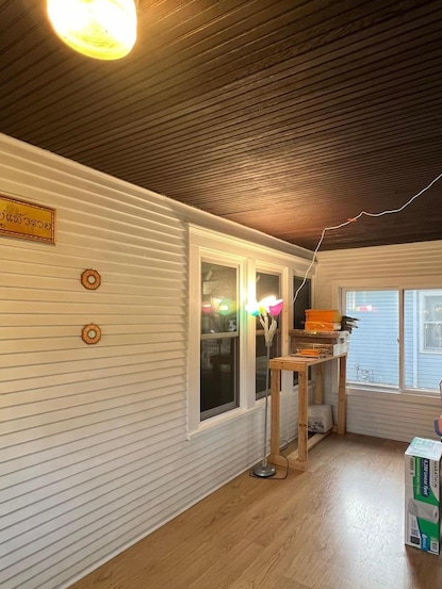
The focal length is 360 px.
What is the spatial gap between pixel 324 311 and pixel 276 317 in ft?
1.97

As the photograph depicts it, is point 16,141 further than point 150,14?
Yes

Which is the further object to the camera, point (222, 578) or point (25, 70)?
point (222, 578)

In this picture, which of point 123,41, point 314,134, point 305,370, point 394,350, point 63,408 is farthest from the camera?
point 394,350

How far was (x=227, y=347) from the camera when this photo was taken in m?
3.61

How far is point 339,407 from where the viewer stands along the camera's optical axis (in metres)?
4.60

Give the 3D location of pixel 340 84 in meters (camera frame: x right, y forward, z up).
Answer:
(0.49, 1.44, 0.83)

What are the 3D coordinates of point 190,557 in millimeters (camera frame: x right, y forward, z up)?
(-190, 2340, -1751)

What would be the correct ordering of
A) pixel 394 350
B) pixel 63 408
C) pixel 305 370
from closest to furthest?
pixel 63 408 < pixel 305 370 < pixel 394 350

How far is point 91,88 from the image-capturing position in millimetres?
1590

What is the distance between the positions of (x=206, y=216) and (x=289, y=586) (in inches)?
110

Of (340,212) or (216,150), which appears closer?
(216,150)

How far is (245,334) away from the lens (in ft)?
12.3

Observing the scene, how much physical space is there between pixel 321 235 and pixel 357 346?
74.1 inches

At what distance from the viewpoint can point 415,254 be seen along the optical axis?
13.9ft

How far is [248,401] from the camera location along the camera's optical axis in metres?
3.68

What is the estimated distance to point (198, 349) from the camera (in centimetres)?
313

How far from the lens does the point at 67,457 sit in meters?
2.23

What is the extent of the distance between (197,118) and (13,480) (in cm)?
207

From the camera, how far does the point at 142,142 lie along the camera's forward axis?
6.79ft

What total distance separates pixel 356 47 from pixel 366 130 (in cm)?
60

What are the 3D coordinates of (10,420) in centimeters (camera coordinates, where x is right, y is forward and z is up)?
(-108, 199, -66)

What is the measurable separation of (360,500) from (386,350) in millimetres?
2330
